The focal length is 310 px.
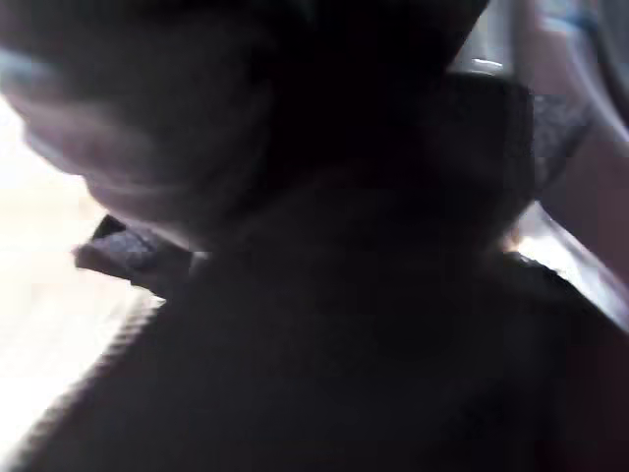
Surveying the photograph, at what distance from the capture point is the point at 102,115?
49 millimetres

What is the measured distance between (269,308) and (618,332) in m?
0.072

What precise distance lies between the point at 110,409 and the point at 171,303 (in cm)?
1.9

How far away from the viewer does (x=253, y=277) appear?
0.205 ft

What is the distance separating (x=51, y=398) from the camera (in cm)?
15.3

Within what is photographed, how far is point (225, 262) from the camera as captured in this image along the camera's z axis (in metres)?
0.063

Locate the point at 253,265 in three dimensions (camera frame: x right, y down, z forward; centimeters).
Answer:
(-1.0, 0.3, 6.4)

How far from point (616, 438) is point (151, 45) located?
98 millimetres

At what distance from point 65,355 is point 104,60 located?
183 mm

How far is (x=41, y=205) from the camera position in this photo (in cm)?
19.8

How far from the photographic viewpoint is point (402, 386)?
0.054 meters

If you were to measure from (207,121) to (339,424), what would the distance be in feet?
0.185

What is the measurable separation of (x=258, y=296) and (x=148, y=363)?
0.071ft

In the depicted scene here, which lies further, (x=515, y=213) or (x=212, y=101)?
(x=515, y=213)

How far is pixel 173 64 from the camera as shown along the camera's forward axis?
0.047 meters

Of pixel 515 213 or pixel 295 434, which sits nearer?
pixel 295 434

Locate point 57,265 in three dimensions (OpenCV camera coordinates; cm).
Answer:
(-15.0, 0.9, 19.3)

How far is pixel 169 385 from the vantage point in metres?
0.052

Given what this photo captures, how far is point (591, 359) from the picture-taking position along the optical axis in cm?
6.1

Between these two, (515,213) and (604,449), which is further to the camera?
(515,213)

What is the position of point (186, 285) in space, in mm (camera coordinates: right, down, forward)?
(-22, 7, 60)
